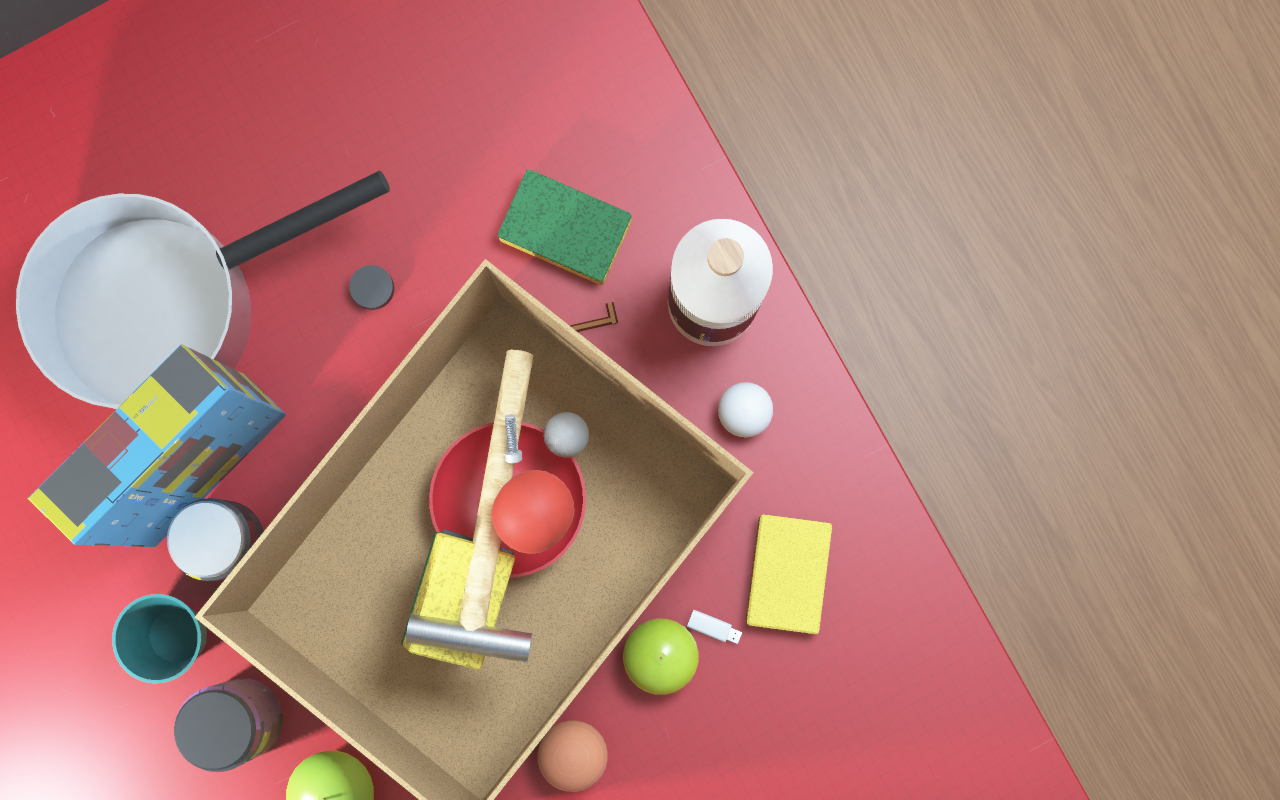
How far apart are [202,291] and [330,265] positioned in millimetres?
127

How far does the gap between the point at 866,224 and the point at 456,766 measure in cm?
110.2

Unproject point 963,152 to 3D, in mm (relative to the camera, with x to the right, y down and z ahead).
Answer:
(434, -332, 2849)

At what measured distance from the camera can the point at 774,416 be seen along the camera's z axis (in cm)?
207.1

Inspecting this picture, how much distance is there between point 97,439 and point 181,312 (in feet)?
1.080

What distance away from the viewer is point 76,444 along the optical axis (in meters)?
2.068

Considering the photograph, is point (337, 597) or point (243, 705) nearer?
point (243, 705)

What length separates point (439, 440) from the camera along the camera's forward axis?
2.066m

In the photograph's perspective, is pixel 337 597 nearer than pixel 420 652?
No

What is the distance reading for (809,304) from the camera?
208.0 cm

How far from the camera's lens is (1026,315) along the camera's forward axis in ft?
9.293

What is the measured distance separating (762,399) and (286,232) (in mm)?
474

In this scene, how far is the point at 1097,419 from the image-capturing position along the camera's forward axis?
2.822m

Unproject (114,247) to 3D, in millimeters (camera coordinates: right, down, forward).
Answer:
(-514, -149, 2078)

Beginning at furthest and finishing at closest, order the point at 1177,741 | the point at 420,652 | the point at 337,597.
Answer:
the point at 1177,741, the point at 337,597, the point at 420,652

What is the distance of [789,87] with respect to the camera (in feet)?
9.368

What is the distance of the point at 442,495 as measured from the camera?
80.21 inches
